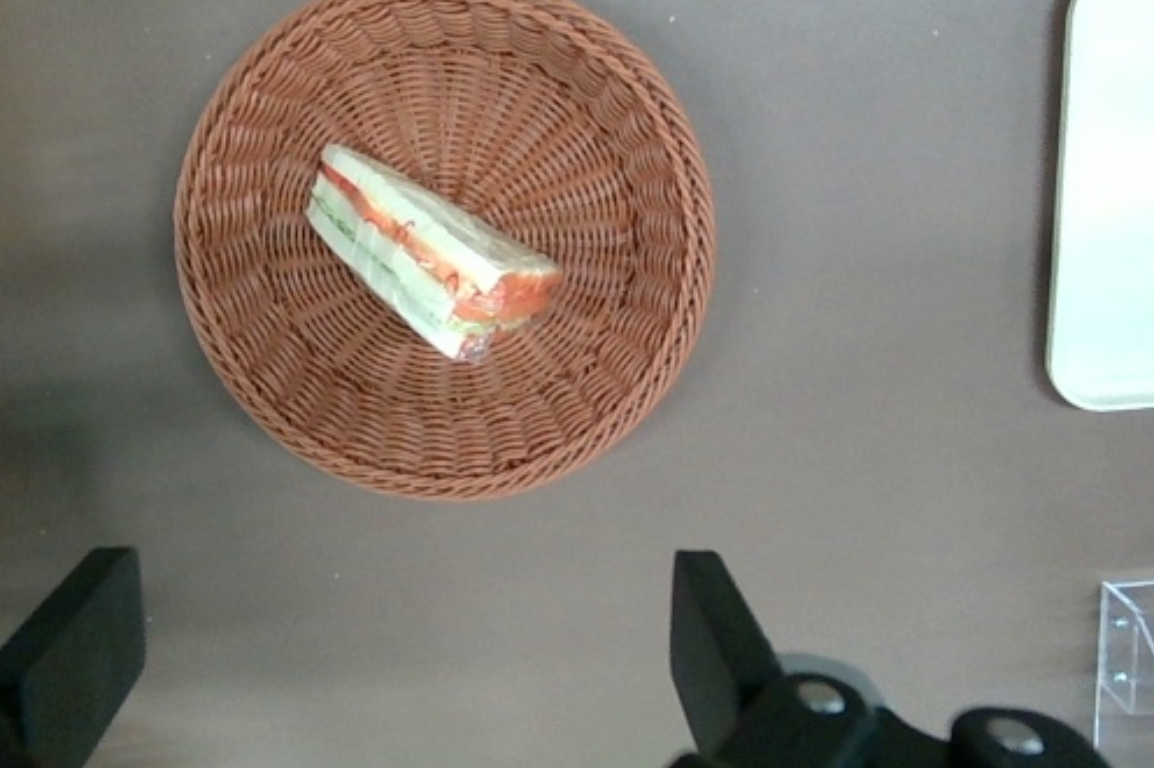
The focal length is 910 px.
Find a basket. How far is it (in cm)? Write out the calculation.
Location: (266, 380)
Edge pixels: (175, 235), (715, 235)
Size in the image = 715 - 175 = 540 px
Actual size: about 29.3 cm
Distance = focal length * actual size / size in the image = 910 * 29.3 / 540 = 49.4 cm
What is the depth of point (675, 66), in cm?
51.6
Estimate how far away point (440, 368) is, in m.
0.549
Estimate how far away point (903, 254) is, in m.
0.535
